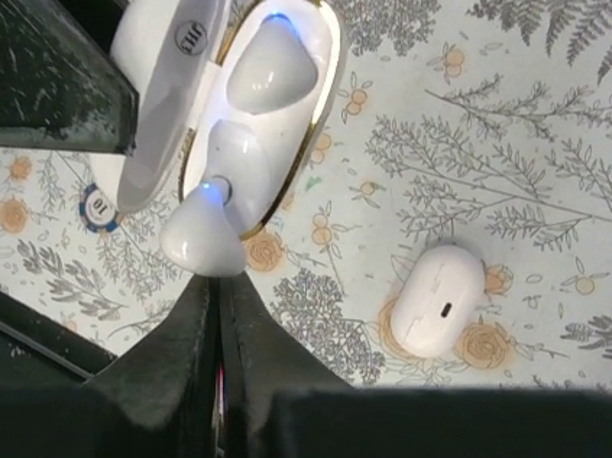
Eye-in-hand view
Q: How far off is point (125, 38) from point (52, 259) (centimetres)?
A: 39.9 cm.
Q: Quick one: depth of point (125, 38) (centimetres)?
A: 10.9 cm.
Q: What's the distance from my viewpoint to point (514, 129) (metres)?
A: 0.377 m.
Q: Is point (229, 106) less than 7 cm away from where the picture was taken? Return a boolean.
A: False
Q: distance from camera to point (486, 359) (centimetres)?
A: 38.3 cm.
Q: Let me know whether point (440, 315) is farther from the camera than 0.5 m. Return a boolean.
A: False
